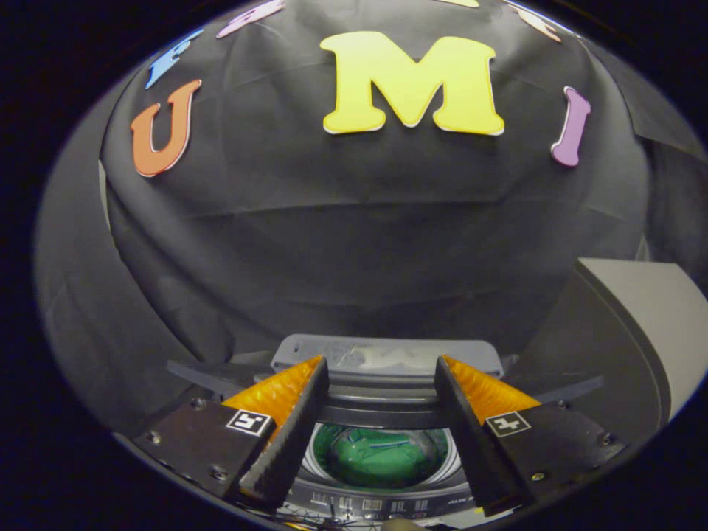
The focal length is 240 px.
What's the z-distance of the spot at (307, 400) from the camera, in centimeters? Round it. 9 centimeters
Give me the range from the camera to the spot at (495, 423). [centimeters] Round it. 6 centimeters
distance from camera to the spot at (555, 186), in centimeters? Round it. 29 centimeters
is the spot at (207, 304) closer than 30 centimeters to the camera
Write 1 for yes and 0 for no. 0
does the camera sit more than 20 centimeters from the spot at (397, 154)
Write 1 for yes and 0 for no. 1
